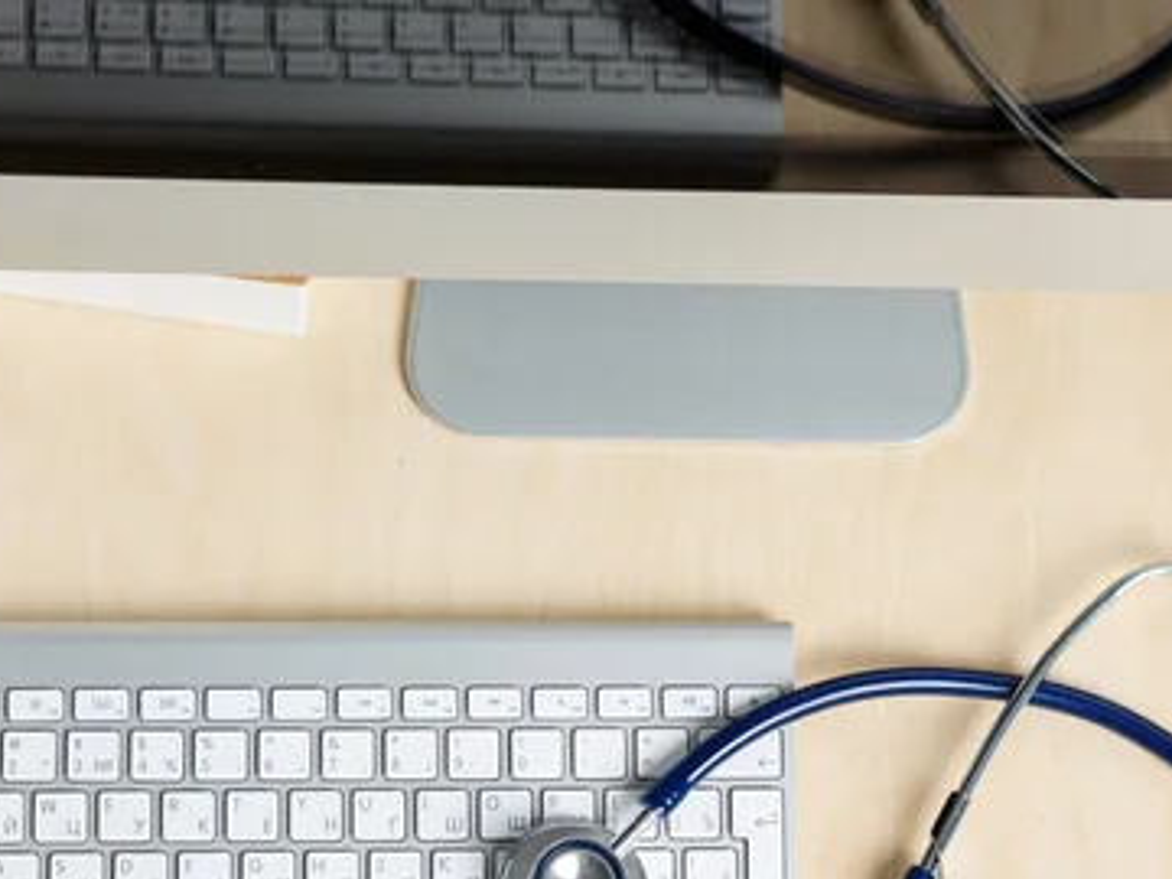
Find the real distance, not the image one, between the monitor stand @ 688,359 and the surface at 249,682. In centimeters, please. Return JSON. -> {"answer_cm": 17.1}
Please tell me the depth of the white keyboard @ 310,828 as seen from the camera. In centimeters, please. Return JSON. -> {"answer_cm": 94.1}
Tell me the distance between the surface at 467,616 and the white keyboard @ 310,828. In centimeters, please. Return JSON. -> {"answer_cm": 8.5}
Compute the depth of the surface at 405,786 in camera coordinates. In centimeters, please. Return JSON. -> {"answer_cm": 94.5}
Between the surface at 405,786 and the surface at 587,421, how far is it? In centimeters, please. Return JSON. -> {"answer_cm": 13.0}
